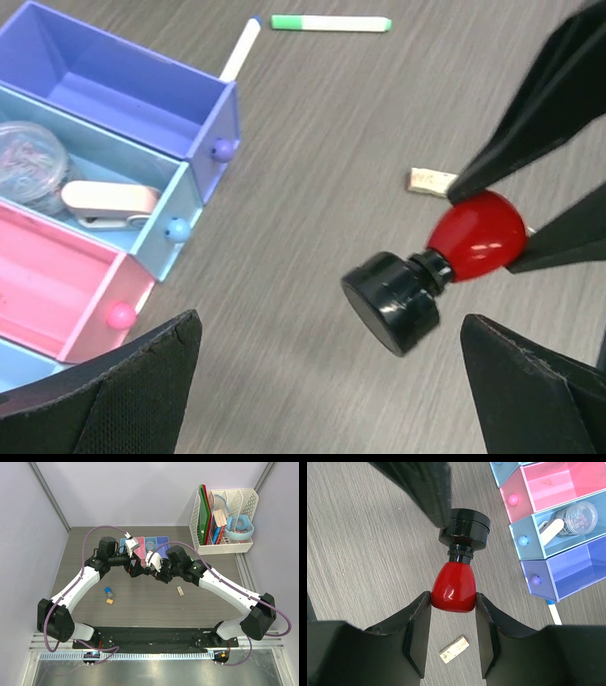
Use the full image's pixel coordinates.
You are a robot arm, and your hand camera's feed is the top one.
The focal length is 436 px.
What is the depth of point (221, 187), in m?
0.379
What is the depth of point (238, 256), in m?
0.364
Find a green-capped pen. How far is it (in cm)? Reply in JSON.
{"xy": [330, 22], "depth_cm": 43.7}
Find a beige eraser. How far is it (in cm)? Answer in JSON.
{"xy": [434, 180], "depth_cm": 40.0}
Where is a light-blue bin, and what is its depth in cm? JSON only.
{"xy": [170, 200], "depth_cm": 29.7}
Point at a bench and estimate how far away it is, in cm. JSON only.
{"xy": [322, 134], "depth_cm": 41.0}
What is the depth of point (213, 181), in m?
0.373
